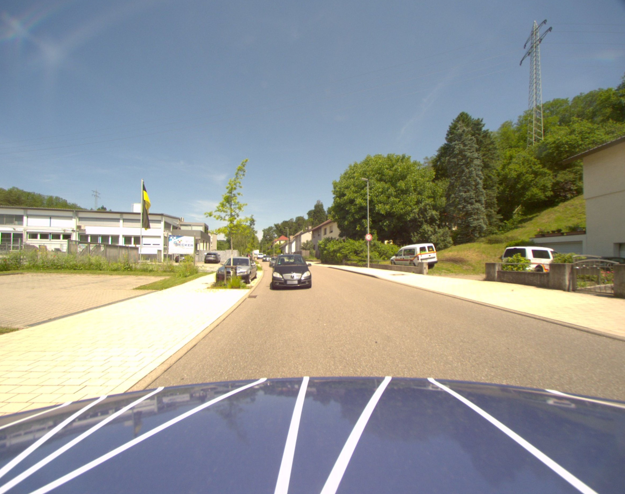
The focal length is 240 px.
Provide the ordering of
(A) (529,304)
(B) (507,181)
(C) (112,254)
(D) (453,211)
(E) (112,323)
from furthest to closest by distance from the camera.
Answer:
(B) (507,181)
(D) (453,211)
(C) (112,254)
(A) (529,304)
(E) (112,323)

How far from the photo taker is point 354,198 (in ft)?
96.6

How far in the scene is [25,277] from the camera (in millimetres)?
12562

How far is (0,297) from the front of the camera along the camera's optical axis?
7.72m

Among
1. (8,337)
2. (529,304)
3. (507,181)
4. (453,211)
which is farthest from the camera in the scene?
(507,181)

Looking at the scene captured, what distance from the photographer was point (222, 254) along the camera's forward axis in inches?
1564

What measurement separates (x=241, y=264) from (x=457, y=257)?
57.0 ft

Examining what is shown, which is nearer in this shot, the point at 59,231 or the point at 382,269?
the point at 382,269

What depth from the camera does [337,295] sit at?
9543 mm

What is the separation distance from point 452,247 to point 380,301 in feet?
67.8

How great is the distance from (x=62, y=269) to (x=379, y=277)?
19.5 meters

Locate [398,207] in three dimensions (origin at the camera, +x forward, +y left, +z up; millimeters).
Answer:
(27075, -9455, 4265)

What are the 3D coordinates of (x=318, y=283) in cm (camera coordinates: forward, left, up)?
(1323, -31, -203)

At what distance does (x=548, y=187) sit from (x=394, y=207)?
15771 millimetres

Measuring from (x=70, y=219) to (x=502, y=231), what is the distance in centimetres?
5223

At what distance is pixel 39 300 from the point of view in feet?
24.8

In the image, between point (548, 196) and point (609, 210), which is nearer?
point (609, 210)

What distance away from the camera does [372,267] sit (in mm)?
21271

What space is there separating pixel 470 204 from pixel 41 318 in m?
30.2

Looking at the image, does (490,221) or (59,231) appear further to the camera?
(59,231)

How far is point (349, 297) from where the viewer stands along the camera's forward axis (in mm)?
9109

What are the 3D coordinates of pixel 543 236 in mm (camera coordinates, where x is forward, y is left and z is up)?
(17868, -16537, 737)

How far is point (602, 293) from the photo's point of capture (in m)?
8.04
